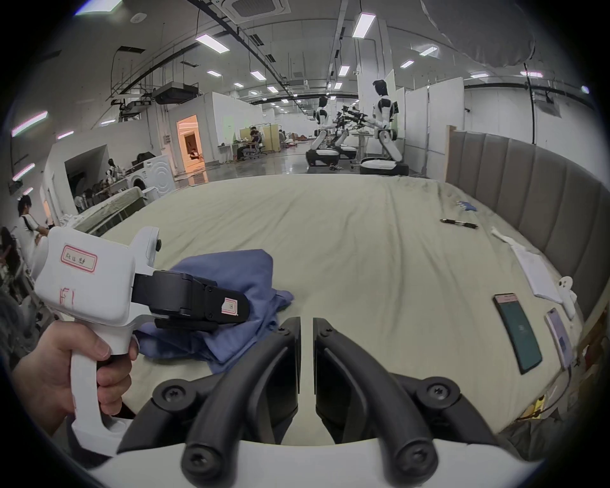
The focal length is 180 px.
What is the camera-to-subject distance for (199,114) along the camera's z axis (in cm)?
508.9

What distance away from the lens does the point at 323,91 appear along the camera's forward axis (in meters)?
6.056

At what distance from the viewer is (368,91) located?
161.14 inches

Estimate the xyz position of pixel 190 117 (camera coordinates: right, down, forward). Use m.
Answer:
(-4.574, -5.103, 5.101)

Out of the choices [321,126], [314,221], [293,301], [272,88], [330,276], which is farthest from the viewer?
[272,88]

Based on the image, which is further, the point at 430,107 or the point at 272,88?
the point at 272,88

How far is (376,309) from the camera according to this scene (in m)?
0.235

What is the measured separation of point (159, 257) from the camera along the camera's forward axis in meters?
0.371

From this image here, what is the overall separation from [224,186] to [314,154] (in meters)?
3.134

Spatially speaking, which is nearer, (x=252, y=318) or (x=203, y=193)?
(x=252, y=318)

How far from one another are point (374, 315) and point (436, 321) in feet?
0.321

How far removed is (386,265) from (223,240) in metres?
0.367

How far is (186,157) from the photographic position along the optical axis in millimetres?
6099

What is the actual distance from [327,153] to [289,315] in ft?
12.692

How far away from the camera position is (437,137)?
2.087m

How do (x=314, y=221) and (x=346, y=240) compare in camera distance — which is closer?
(x=346, y=240)

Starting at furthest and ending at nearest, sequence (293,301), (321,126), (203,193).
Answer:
(321,126) > (203,193) > (293,301)

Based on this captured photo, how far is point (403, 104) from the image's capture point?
9.372 feet

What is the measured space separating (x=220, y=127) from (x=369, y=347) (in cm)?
809.7

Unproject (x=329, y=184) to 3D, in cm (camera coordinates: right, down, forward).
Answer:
(11.1, -26.8, 78.0)

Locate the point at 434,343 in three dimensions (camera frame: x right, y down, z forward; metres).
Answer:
(0.170, 0.131, 0.174)

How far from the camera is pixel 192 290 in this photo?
136 millimetres

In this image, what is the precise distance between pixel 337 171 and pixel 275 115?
555.4cm
